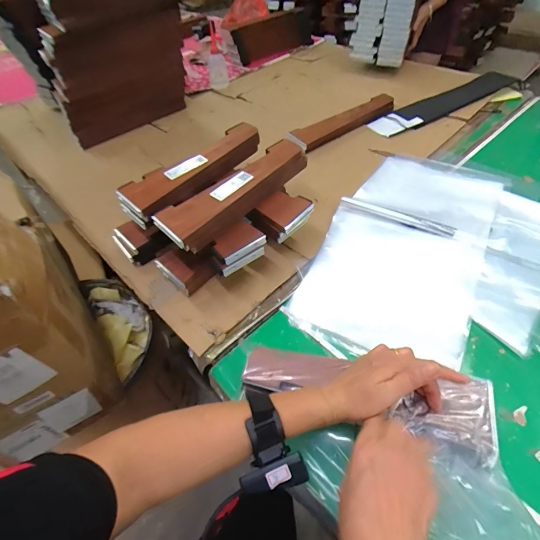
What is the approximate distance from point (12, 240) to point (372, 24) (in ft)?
3.507

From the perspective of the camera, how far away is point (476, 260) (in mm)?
572

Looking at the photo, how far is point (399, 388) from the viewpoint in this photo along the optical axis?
1.152 ft

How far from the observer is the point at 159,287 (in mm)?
596

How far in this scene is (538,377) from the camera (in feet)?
1.473

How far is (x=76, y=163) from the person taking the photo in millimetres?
972

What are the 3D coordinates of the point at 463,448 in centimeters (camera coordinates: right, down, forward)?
(21.5, 19.8, 36.8)

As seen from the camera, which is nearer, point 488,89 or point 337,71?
point 488,89

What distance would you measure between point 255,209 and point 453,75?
88.9cm

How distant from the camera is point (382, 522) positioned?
0.259 meters

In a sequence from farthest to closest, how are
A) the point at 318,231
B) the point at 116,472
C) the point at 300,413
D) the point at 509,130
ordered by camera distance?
the point at 509,130 → the point at 318,231 → the point at 300,413 → the point at 116,472

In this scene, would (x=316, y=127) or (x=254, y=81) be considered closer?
(x=316, y=127)

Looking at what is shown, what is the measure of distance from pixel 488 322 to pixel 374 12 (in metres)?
0.929

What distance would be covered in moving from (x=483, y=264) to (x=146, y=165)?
0.857 meters

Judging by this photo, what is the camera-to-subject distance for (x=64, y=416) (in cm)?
54.3

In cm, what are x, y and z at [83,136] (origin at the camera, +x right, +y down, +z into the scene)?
(-52.5, -37.5, 93.2)

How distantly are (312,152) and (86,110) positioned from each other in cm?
58.5

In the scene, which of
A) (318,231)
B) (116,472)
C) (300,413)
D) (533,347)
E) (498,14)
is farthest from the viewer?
(498,14)

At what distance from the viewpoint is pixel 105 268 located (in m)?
1.347

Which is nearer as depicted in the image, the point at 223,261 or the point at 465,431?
the point at 465,431

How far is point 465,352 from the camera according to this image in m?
0.482

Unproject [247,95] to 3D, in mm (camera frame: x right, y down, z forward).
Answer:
(-72, -551, 1048)

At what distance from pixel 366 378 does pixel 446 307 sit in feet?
0.804
